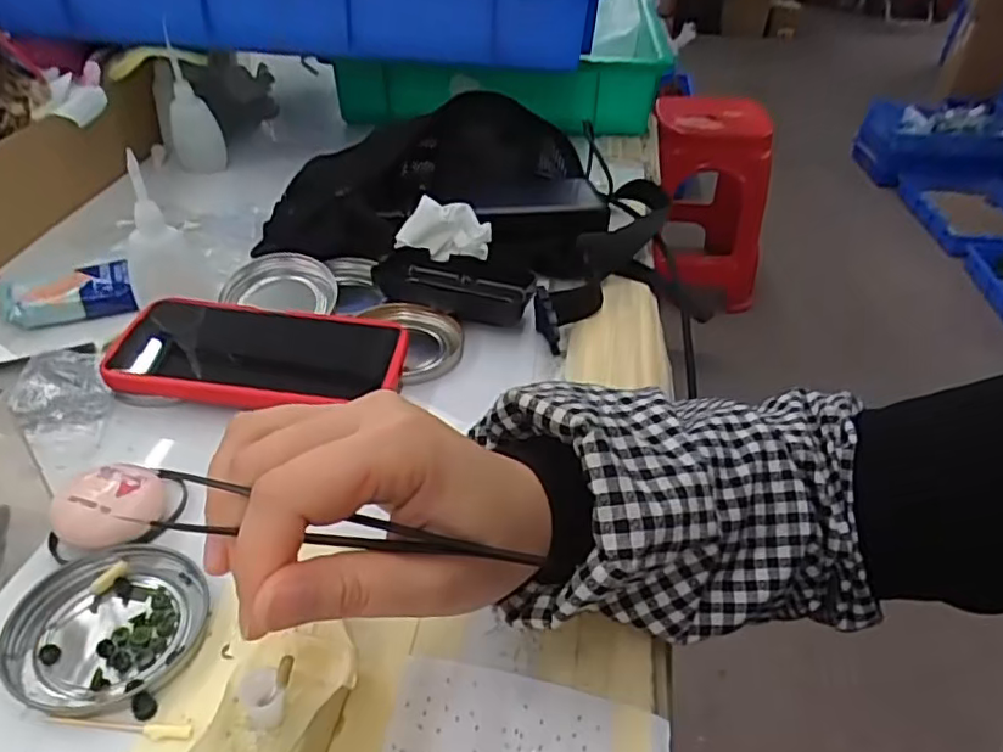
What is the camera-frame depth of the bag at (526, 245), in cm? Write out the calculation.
Edge pixels: (296, 172), (722, 306)
Actual size parallel to the image plane ≈ 34.9 cm
Size in the image = √((722 − 296)² + (306 − 172)²) = 447 px
Focal length ≈ 700 px
Depth = focal length × actual size ÷ size in the image = 700 × 34.9 ÷ 447 = 54.7 cm
